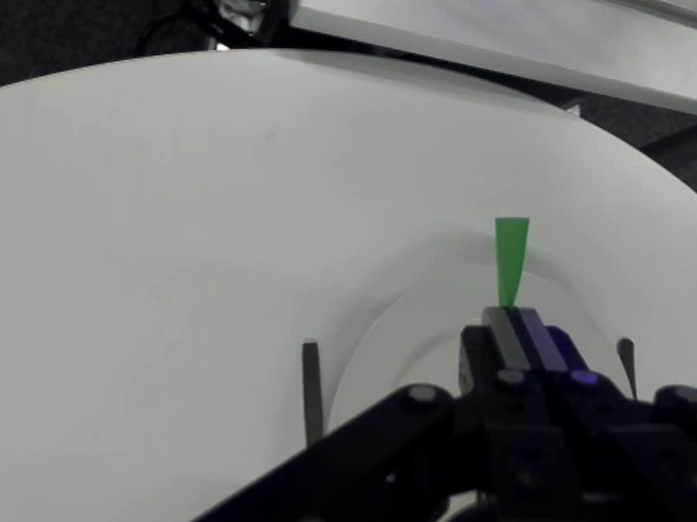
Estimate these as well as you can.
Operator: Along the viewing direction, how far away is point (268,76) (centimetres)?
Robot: 44 cm
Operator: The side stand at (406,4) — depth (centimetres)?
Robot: 45 cm
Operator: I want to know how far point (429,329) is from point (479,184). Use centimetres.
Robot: 13 cm
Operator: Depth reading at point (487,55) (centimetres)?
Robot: 48 cm
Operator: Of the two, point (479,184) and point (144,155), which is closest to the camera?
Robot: point (144,155)
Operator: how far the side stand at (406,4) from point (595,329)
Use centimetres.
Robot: 28 cm
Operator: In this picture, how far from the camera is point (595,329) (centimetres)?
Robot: 47 cm
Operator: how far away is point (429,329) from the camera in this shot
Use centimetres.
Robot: 44 cm
